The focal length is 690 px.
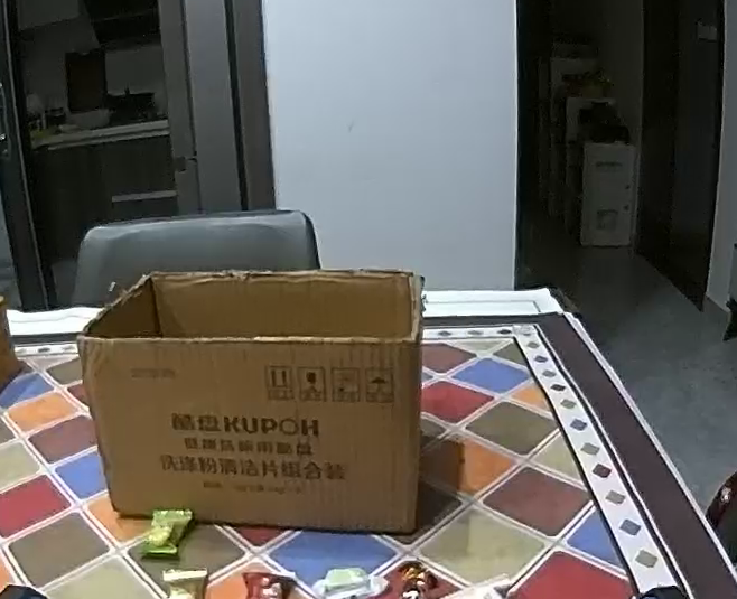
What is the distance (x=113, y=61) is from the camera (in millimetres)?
3729

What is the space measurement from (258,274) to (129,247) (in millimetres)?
505

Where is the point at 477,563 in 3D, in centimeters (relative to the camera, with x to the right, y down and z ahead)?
(7.5, 17.7, 44.0)

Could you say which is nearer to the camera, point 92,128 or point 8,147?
point 8,147

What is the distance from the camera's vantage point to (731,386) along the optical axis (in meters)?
2.18

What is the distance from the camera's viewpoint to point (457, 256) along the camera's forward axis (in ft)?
5.67

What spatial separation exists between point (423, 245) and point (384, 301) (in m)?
1.17

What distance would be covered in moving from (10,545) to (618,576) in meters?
0.45

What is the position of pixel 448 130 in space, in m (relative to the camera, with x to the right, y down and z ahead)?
(0.192, -0.408, 1.621)

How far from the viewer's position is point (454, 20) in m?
1.53

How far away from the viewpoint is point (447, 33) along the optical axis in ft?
5.06

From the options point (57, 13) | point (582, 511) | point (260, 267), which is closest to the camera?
point (582, 511)

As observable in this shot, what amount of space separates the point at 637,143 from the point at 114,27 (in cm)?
299.9

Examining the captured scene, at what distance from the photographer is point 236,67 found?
1569 millimetres

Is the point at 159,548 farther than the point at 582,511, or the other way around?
the point at 582,511

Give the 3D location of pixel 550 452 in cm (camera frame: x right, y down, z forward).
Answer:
(15.6, 12.8, 56.6)

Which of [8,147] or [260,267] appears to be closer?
[260,267]

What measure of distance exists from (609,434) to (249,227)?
23.95 inches

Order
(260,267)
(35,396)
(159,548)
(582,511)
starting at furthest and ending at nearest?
(260,267), (35,396), (582,511), (159,548)

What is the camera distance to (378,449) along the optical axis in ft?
1.46

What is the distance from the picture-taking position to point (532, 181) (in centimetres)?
437.7

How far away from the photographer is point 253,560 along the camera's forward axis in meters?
0.45

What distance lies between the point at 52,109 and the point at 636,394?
3.56 m
